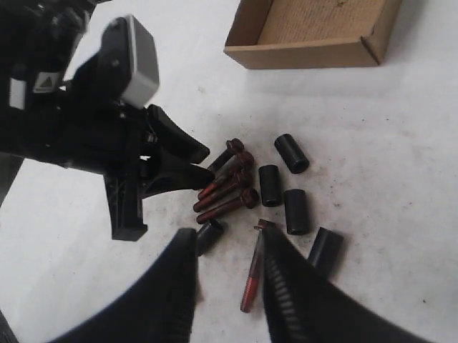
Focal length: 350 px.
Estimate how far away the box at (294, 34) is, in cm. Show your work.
Physical size ≈ 16.0 cm
Edge pixels: (229, 34), (390, 34)
Apparent size = 390 − 229 = 161 px
Distance = focal length × physical size / apparent size = 350 × 16.0 / 161 = 34.8 cm
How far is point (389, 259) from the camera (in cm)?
23.6
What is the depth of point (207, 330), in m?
0.306
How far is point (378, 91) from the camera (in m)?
0.284
